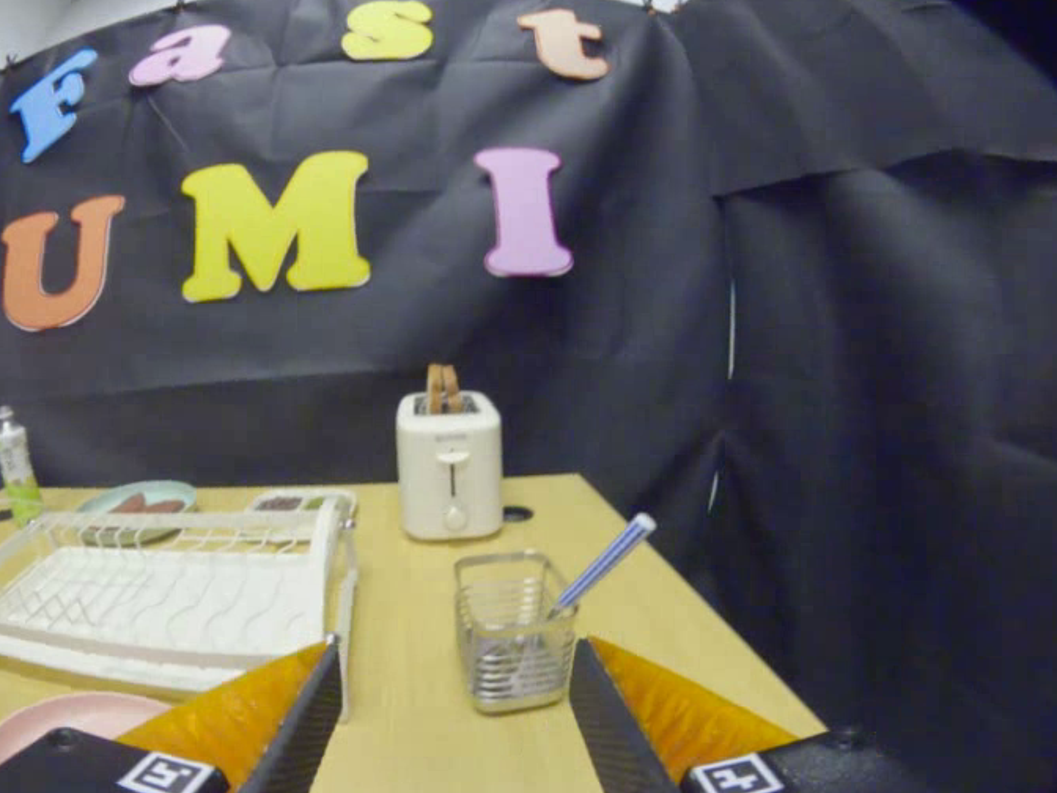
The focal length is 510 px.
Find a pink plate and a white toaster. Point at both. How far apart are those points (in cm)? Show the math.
Pink plate: at (103, 711), depth ~ 23.2 cm
White toaster: at (452, 444), depth ~ 56.5 cm
Offset across the image ~ 31.7 cm
Depth offset = 56.5 - 23.2 = 33.3 cm
Straight-line distance = sqrt(offset across the image**2 + depth offset**2) = sqrt(31.7**2 + 33.3**2) = 46.0 cm
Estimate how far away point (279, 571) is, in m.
0.494
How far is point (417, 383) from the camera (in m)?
0.882
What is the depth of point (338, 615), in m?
0.412
